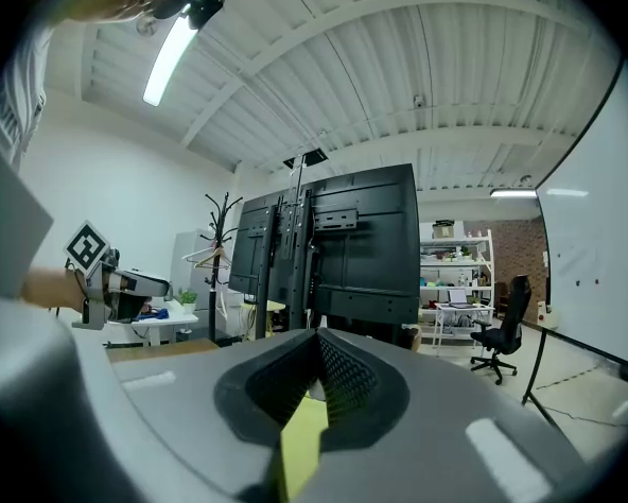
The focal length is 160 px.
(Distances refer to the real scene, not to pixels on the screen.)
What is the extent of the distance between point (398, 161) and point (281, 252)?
2360 mm

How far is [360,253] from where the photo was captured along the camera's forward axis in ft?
2.107

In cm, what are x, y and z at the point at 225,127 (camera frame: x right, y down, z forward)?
(-115.9, -159.8, 162.4)

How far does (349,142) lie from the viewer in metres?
1.878

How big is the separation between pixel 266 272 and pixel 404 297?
59.7 cm

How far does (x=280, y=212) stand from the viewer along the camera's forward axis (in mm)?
814

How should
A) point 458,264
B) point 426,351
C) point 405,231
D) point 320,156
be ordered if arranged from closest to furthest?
point 405,231, point 320,156, point 426,351, point 458,264

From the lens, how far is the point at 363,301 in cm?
57.4

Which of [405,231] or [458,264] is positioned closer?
[405,231]

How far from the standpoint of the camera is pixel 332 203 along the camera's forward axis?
0.749 m

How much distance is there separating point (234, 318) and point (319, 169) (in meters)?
2.514

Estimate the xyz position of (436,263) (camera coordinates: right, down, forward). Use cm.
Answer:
(220.3, 22.1, 244.6)

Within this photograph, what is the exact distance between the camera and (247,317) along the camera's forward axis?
2032mm

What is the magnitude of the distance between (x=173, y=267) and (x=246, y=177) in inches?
67.64

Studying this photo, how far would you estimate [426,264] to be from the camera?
8.322ft

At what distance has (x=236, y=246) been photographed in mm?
1108

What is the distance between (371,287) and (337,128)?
1.939 meters

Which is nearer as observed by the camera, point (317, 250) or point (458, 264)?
point (317, 250)

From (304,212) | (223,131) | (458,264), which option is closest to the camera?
(304,212)

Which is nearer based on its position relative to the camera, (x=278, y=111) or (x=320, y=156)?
(x=320, y=156)

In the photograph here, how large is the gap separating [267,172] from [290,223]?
2439mm

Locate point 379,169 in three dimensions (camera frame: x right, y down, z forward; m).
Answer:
(0.309, -0.393, 0.681)

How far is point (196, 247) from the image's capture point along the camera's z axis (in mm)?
1398
